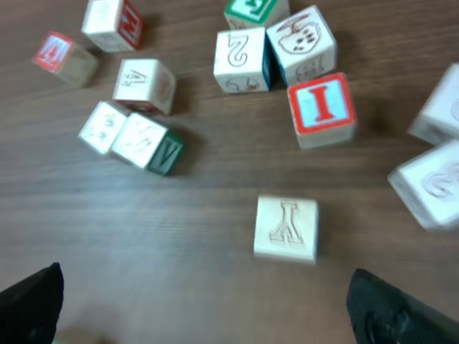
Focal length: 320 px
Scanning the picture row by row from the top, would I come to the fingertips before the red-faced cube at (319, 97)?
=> No.
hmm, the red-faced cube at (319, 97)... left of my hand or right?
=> The answer is right.
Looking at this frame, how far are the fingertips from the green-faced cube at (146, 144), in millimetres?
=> My estimate: 123 millimetres.
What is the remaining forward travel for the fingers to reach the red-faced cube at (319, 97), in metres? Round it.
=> 0.10 metres forward.
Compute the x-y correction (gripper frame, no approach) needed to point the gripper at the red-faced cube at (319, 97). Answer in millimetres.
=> Move the gripper 60 millimetres to the right and 36 millimetres up.
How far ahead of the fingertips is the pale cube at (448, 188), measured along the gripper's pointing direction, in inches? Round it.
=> Approx. 2 inches.
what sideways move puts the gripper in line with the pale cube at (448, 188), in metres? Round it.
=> 0.11 metres to the right, more or less.
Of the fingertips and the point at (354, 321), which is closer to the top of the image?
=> The fingertips are nearer the top of the image than the point at (354, 321).
